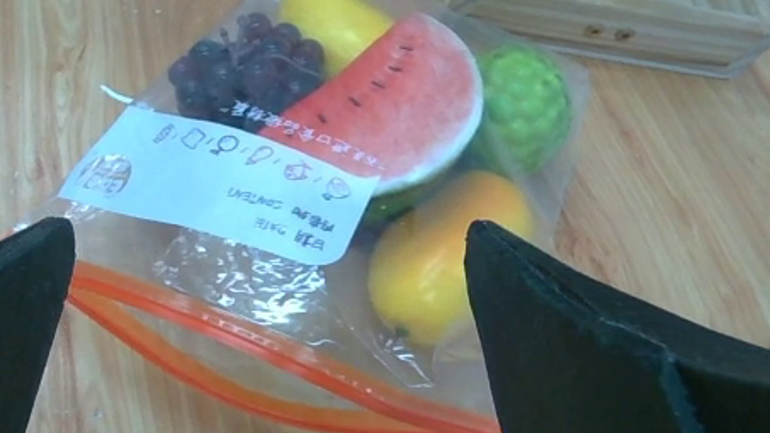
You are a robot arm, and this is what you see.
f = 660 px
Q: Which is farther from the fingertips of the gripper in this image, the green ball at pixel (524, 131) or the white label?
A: green ball
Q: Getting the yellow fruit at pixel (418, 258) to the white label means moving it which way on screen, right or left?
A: left
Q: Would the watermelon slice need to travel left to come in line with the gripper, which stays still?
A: yes
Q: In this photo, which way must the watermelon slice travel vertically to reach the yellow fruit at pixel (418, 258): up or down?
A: down
